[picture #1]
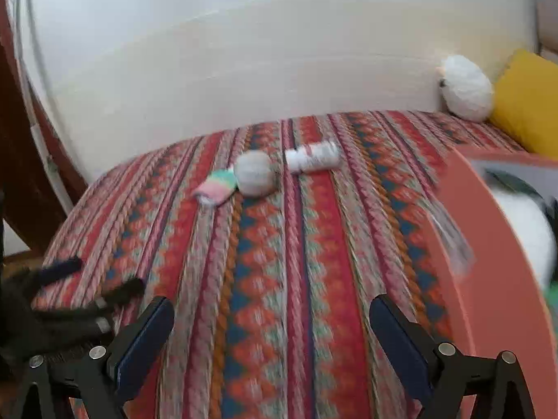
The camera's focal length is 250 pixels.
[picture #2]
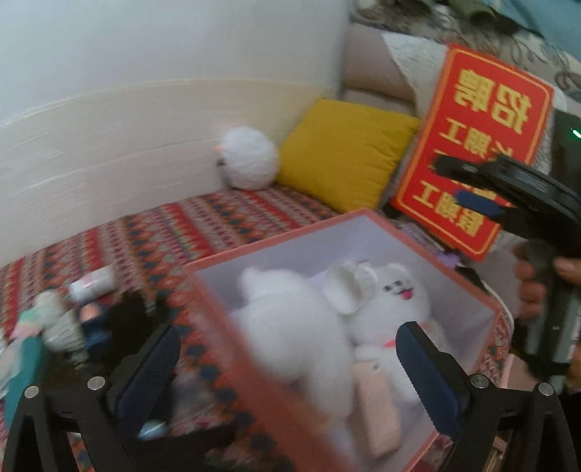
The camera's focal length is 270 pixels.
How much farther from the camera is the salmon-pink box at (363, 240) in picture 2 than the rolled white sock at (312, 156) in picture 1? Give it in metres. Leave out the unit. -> 0.112
